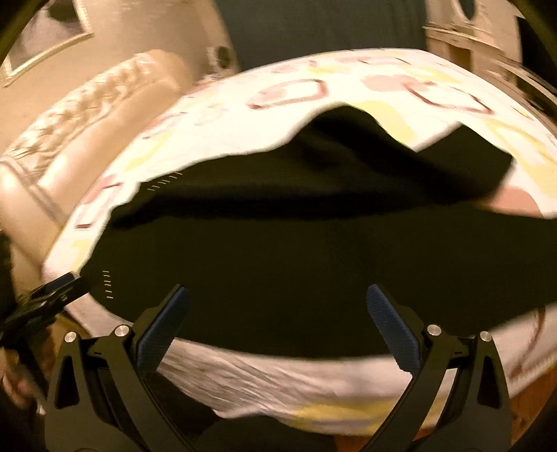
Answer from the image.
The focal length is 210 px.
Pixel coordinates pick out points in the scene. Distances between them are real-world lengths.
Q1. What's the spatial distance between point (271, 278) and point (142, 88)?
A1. About 1608 mm

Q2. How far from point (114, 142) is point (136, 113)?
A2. About 277 mm

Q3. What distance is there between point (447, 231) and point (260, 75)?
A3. About 1268 mm

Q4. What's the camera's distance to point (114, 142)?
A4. About 888 mm

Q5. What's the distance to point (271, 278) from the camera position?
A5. About 207 mm

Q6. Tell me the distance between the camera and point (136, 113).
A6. About 1014 mm

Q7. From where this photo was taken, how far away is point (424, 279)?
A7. About 164 mm

